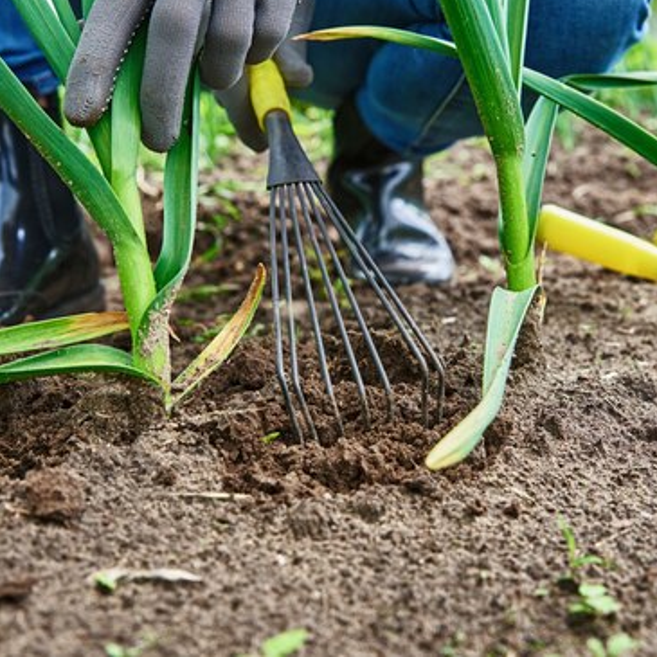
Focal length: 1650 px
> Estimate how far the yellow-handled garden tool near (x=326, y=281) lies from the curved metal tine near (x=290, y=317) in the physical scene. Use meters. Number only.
0.053
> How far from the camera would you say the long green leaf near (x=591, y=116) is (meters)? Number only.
0.914
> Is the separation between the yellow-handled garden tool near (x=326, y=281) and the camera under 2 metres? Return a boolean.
true
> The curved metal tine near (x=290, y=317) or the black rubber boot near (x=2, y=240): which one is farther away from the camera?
black rubber boot
